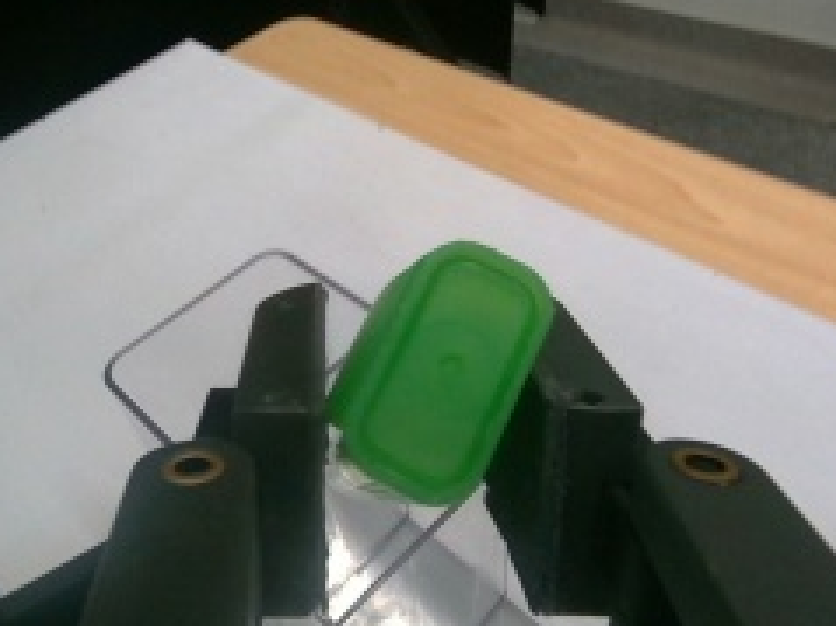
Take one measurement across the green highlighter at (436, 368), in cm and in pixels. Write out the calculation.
Physical size ≈ 2.7 cm
Endpoints: (385, 483), (490, 250)
Size in the image = √((490 − 385)² + (483 − 250)²) = 256 px
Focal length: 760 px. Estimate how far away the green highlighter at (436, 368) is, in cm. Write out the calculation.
Distance from the camera = focal length × physical size ÷ size in the image = 760 × 2.7 ÷ 256 = 8.0 cm
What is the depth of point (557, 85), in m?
1.719
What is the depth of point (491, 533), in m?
0.253
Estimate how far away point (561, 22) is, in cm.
191.6
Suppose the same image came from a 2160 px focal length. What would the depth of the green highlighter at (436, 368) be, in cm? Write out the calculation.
Distance from the camera = focal length × physical size ÷ size in the image = 2160 × 2.7 ÷ 256 = 22.8 cm
